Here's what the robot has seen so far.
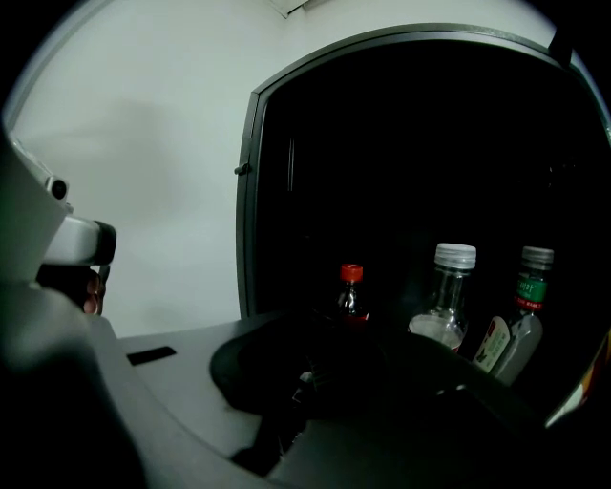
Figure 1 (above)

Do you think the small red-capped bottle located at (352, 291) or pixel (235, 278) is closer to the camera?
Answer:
the small red-capped bottle located at (352, 291)
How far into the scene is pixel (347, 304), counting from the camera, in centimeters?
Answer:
~17.0cm
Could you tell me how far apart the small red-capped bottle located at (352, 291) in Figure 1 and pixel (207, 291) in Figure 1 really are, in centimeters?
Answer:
~45.2cm
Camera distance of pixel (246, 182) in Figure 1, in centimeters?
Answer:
~12.4cm
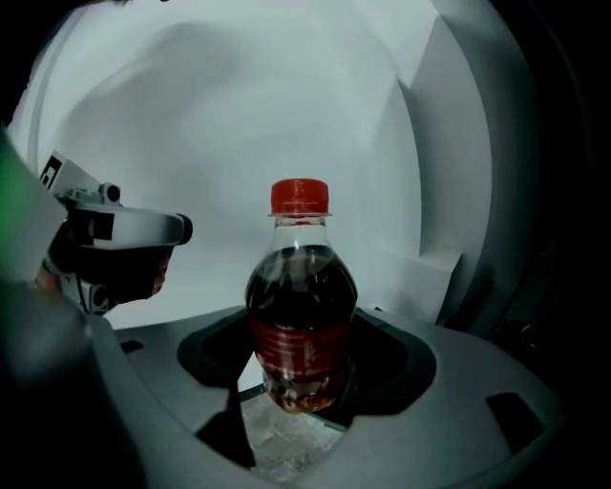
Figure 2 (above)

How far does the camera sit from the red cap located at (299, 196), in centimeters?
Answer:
~6.2cm
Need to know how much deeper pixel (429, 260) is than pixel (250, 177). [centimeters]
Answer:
~6.3cm
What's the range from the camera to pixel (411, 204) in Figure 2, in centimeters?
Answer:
~31.9cm
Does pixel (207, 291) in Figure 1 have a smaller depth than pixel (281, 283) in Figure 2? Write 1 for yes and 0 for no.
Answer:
0
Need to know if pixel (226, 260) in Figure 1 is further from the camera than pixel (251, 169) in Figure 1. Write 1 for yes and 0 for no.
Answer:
1
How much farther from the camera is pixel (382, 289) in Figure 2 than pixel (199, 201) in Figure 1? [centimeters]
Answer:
14.4cm
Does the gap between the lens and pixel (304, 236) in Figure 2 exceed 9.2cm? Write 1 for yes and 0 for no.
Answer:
0
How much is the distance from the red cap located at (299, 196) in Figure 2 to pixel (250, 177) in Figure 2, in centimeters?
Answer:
~24.9cm
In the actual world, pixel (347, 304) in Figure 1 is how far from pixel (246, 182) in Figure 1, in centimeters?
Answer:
~17.9cm
